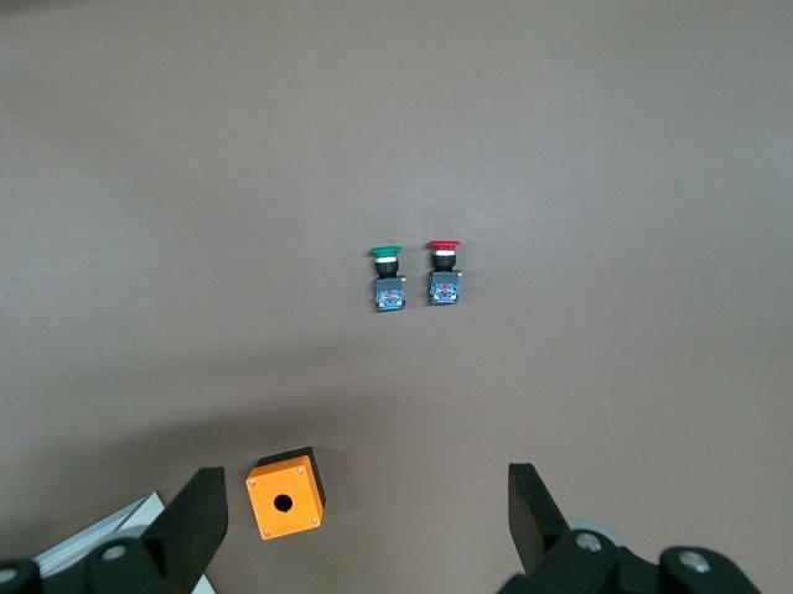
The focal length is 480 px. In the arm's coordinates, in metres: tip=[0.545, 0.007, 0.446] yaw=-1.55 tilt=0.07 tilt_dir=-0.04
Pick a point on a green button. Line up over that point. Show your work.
Green button: pixel (387, 279)
Spot straight below the gripper: (386, 328)
Gap right in the image ≈ 0.002 m
Gap up in the image ≈ 0.063 m
Image right, in the arm's axes = (cos(yaw), sin(yaw)) = (cos(-1.55), sin(-1.55)) = (0.021, -1.000)
Image up, in the arm's axes = (-sin(yaw), cos(yaw)) = (1.000, 0.021)
Move = gap right * image right + gap up * image up = 0.002 * (0.021, -1.000) + 0.063 * (1.000, 0.021) = (0.063, -0.001) m
Goal = tip + move = (0.545, 0.007) + (0.063, -0.001) = (0.608, 0.006) m
Length of the move = sqrt(0.063^2 + (-0.001)^2) = 0.063 m
Lined up before moving (within 0.02 m)? 0.063 >= 0.02, so no
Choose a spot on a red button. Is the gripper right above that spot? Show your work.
Red button: pixel (444, 274)
Spot straight below the gripper: (386, 328)
Gap right in the image ≈ 0.072 m
Gap up in the image ≈ 0.069 m
Image right, in the arm's axes = (cos(yaw), sin(yaw)) = (cos(-1.55), sin(-1.55)) = (0.021, -1.000)
Image up, in the arm's axes = (-sin(yaw), cos(yaw)) = (1.000, 0.021)
Move = gap right * image right + gap up * image up = 0.072 * (0.021, -1.000) + 0.069 * (1.000, 0.021) = (0.071, -0.071) m
Goal = tip + move = (0.545, 0.007) + (0.071, -0.071) = (0.616, -0.064) m
Length of the move = sqrt(0.071^2 + (-0.071)^2) = 0.100 m
Lined up (within 0.02 m)? 0.100 >= 0.02, so no
